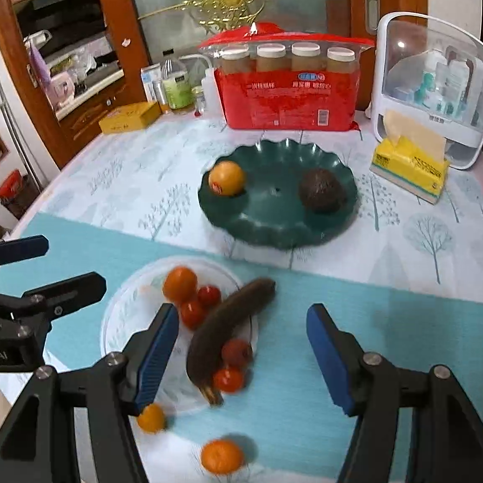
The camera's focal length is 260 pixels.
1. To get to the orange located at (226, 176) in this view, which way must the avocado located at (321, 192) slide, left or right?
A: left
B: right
A: left
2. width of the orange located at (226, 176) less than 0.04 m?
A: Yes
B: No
B: No
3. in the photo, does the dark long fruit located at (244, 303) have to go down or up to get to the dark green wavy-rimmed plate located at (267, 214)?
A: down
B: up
B: up
